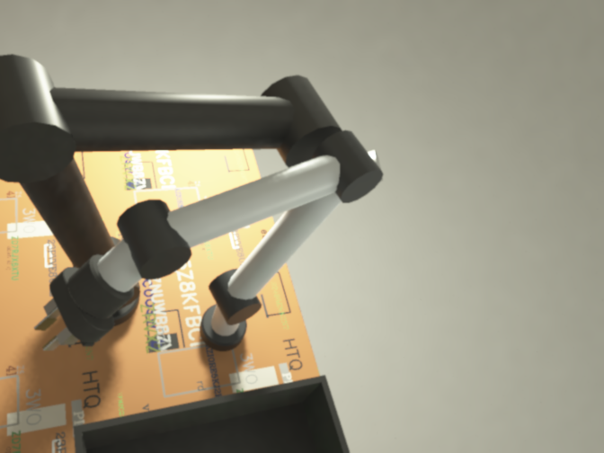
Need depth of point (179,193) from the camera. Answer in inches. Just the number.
46.1
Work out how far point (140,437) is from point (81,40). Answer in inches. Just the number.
90.1
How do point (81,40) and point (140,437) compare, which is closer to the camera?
point (140,437)
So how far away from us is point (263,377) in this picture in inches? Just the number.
39.1
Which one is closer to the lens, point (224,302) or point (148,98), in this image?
point (148,98)
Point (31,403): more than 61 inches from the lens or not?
No
